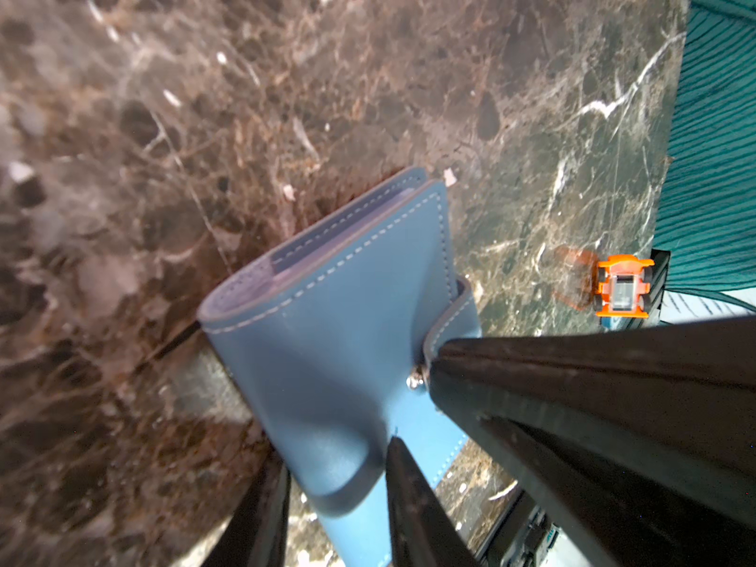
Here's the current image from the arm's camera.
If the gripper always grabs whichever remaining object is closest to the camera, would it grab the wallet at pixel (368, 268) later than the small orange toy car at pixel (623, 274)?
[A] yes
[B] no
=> [B] no
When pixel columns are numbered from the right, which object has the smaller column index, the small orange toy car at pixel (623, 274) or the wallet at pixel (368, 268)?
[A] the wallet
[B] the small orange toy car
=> [B] the small orange toy car
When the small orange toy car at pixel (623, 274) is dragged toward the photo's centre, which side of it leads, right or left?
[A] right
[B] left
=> [B] left
